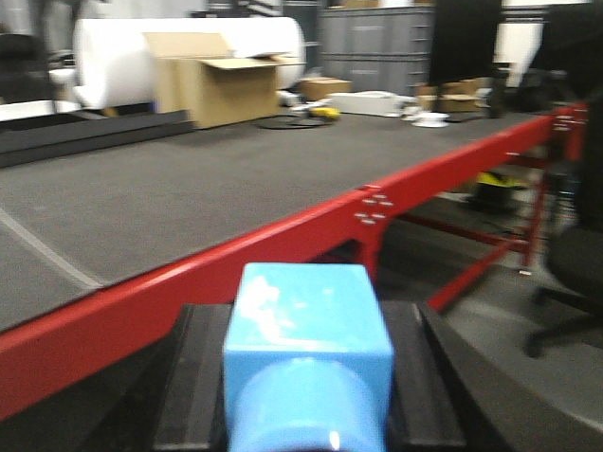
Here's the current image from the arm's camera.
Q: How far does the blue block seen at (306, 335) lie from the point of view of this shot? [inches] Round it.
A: That's 4 in.
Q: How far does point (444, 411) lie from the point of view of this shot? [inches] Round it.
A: That's 3 in.
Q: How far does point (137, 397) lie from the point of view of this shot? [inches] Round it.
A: That's 3 in.
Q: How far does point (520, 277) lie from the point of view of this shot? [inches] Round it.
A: That's 88 in.
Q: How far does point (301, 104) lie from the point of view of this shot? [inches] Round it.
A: That's 82 in.
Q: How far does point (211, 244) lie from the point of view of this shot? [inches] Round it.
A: That's 32 in.
